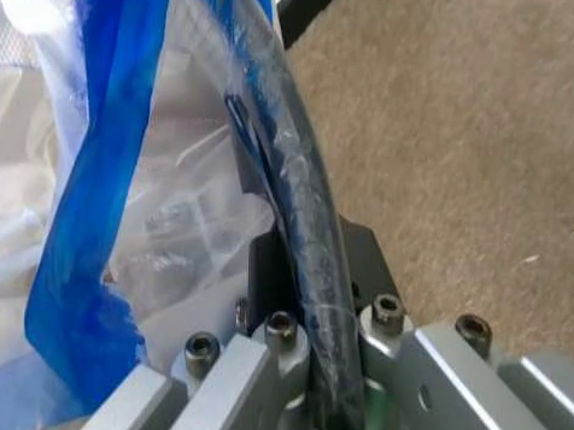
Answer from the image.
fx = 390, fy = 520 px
Along the viewing direction, how far away is the point at 437,35, in centimeters?
Answer:
~40.9cm
Along the viewing direction, how far away is the point at 567,394, in centimeters?
Answer:
~7.0cm
Along the viewing direction, how far away is the point at 359,158, in centimeters?
Answer:
~42.3cm
Along the viewing direction, how far away is the point at 544,381, in centimeters?
Answer:
~7.3cm
Along the viewing direction, how far away is the point at 488,251, in centimeters?
Answer:
~35.4cm
Along the viewing direction, how far away is the point at 497,314, in centimeters?
Answer:
~34.2cm
